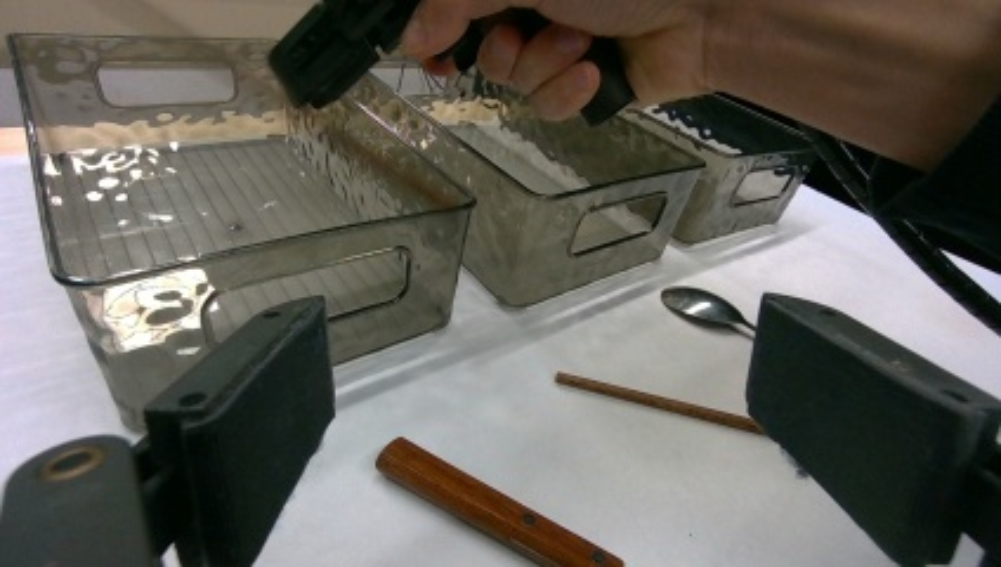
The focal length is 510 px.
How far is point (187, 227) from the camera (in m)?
0.302
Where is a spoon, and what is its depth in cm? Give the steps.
Pixel: (707, 308)
Edges: (661, 295), (745, 319)
Size in the image = sqrt((745 - 661)^2 + (319 - 295)^2) = 87 px
Real size ≈ 5.5 cm
Depth = focal length * real size / size in the image = 510 * 5.5 / 87 = 32.2 cm
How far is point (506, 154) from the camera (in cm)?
48.3
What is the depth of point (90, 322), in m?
0.160
